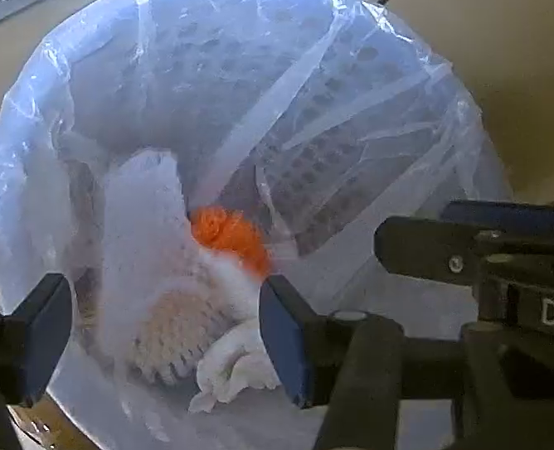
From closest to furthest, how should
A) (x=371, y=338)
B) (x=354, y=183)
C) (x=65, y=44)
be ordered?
(x=371, y=338)
(x=65, y=44)
(x=354, y=183)

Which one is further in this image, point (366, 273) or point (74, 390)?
point (366, 273)

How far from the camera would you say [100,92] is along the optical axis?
0.269 m

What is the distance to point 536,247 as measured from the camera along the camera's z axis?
15.1 cm

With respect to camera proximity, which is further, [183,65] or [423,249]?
[183,65]

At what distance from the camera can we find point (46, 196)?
0.237 meters

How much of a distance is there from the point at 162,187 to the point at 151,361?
9.8 centimetres

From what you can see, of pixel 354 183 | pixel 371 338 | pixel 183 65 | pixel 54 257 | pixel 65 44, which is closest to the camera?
pixel 371 338

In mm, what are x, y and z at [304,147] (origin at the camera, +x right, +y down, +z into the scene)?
(17, -45, 363)

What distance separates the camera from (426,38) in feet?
1.048

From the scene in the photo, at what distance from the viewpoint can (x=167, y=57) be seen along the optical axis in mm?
291

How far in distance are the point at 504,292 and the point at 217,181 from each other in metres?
0.265

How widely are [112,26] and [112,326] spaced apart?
0.522ft

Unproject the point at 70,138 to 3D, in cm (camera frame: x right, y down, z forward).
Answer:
(-9.1, -3.7, 26.1)

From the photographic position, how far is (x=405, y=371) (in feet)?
0.324

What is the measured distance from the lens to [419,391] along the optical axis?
0.324ft

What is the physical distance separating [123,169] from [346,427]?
285 mm

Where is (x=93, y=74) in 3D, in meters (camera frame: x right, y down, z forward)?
(-0.079, -0.065, 0.253)

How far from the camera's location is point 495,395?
8.0cm

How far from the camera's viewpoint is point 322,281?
1.278ft

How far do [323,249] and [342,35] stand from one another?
137 millimetres

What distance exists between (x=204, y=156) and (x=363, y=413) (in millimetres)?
305
